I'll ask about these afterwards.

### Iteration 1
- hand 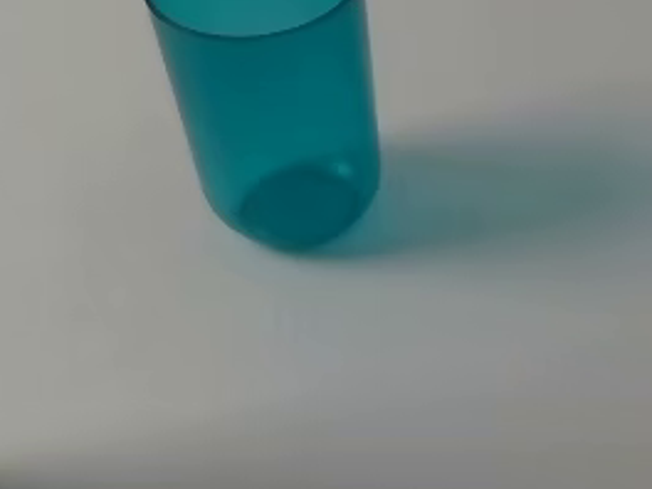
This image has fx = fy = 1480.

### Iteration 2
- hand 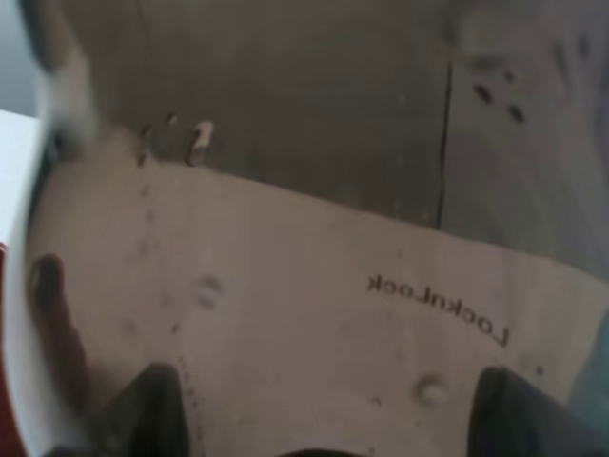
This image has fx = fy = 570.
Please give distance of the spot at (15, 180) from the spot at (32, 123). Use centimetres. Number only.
10.2
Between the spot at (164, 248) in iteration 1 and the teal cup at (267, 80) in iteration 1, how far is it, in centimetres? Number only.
8.4
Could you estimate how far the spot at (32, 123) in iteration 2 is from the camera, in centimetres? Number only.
55.2
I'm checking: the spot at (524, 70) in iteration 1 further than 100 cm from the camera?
No.
